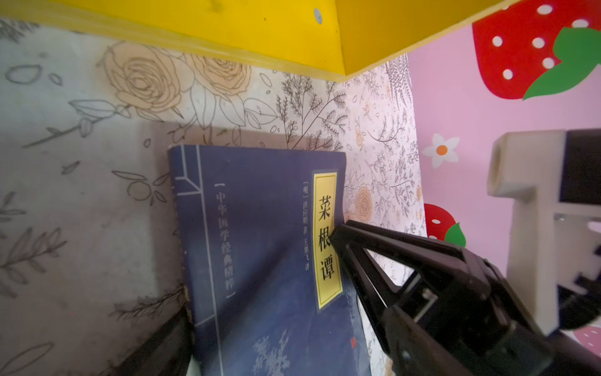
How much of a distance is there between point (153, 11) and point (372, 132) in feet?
0.73

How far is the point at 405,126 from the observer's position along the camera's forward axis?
344 millimetres

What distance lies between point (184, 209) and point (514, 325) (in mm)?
138

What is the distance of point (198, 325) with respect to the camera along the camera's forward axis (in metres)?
0.09

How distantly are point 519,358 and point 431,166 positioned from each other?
1.396 ft

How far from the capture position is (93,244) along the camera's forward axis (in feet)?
0.25

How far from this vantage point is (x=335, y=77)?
0.18 metres

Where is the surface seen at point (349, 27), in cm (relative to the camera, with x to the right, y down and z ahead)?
(4.7, -12.9, 16.9)

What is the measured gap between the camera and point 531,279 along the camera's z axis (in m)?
0.10

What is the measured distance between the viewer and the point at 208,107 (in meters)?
0.11

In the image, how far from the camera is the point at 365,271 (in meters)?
0.17

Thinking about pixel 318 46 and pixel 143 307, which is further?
pixel 318 46

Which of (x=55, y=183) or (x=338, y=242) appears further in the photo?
(x=338, y=242)

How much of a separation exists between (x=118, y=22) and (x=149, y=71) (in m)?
0.02

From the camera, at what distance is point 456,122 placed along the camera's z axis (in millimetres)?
389

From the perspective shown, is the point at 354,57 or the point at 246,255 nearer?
the point at 246,255

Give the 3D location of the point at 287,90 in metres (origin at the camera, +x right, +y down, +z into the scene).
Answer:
(-0.003, -0.070, 0.147)
